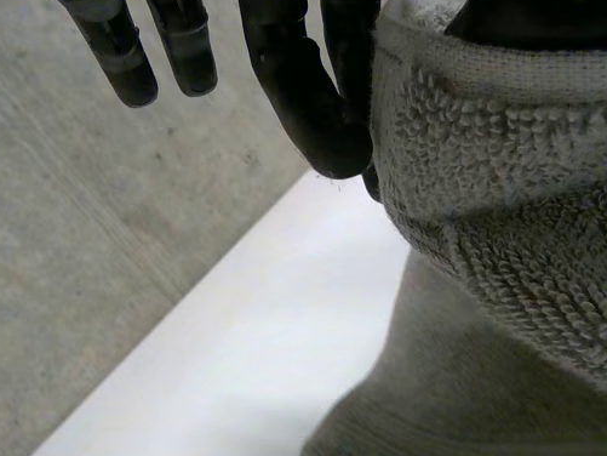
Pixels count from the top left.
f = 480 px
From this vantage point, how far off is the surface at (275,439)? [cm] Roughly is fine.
Looks like 26 centimetres.
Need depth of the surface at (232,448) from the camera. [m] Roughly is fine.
Approximately 0.28 metres.
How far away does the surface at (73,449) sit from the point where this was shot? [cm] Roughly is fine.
Roughly 43 centimetres from the viewpoint.
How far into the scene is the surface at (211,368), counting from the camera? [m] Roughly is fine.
I'd say 0.39 metres.
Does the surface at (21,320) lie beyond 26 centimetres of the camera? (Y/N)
Y.
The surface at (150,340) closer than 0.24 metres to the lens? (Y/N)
N.
